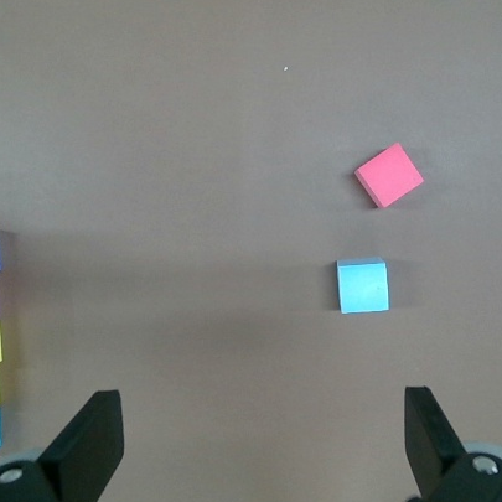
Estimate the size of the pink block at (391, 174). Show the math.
True span ~ 6.4 cm
Endpoints: (367, 191), (410, 161)
Span in the image = sqrt((410 - 367)**2 + (191 - 161)**2) = 52 px
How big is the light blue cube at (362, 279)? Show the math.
True span ~ 6.5 cm
Endpoints: (361, 259), (365, 311)
Span in the image = sqrt((365 - 361)**2 + (311 - 259)**2) = 52 px
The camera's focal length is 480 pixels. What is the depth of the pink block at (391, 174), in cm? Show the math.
Distance = focal length * true span / span in the image = 480 * 6.4 / 52 = 59.1 cm
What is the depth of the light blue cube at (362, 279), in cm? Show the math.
Distance = focal length * true span / span in the image = 480 * 6.5 / 52 = 60.0 cm
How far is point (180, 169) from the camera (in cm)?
66.1
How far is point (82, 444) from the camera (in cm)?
12.1
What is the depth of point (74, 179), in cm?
67.0
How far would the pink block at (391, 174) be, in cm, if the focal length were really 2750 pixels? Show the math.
Distance = focal length * true span / span in the image = 2750 * 6.4 / 52 = 338.5 cm
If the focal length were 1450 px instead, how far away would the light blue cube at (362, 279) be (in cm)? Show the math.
Distance = focal length * true span / span in the image = 1450 * 6.5 / 52 = 181.2 cm
